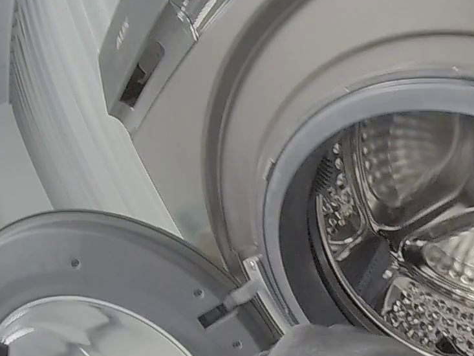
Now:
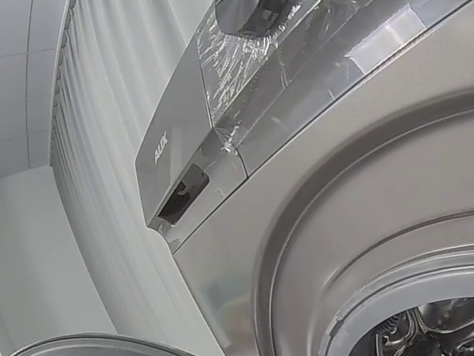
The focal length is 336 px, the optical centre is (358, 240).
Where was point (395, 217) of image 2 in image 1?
[316, 56]
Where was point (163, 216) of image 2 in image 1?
[124, 100]
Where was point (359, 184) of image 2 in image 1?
[287, 31]
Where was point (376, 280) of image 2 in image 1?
[301, 115]
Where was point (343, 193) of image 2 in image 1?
[275, 42]
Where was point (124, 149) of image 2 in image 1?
[85, 76]
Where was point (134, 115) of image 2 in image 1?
[94, 39]
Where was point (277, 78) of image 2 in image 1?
out of view
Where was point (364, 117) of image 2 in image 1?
out of view
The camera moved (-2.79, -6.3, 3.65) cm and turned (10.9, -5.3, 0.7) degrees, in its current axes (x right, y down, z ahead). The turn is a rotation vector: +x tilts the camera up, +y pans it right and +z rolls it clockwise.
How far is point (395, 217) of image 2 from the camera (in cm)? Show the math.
Match in image 1: (316, 56)
Lens distortion: too large to triangulate
Depth ≈ 17.5 cm
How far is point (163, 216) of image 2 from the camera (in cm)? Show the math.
Match in image 1: (124, 100)
Lens distortion: too large to triangulate
Depth ≈ 32.5 cm
